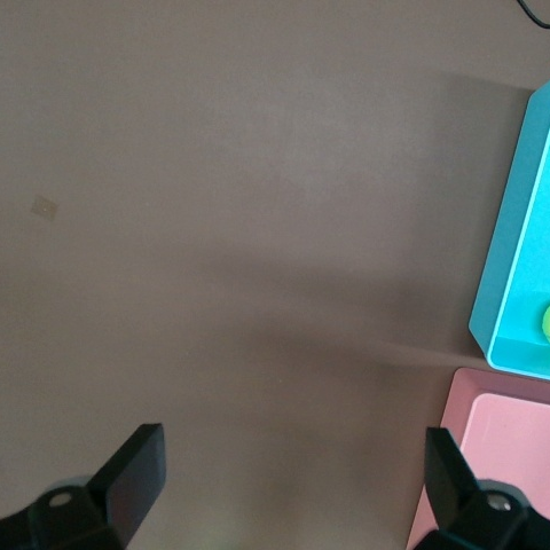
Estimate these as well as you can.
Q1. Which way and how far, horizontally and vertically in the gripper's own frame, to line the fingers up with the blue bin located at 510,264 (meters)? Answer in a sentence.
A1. To line the gripper up with the blue bin located at 510,264 in its own frame, it should move 0.203 meters right and 0.038 meters up.

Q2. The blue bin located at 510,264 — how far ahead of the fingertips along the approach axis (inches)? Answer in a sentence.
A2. Ignoring sideways offset, the blue bin located at 510,264 is ahead of the fingertips along the tool axis by 11.9 inches.

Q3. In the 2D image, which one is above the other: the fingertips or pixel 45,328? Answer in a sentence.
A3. Pixel 45,328 appears above the fingertips in the 2D image.

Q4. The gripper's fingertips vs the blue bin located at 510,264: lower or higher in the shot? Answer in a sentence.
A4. In the shot, the gripper's fingertips appear lower than the blue bin located at 510,264.

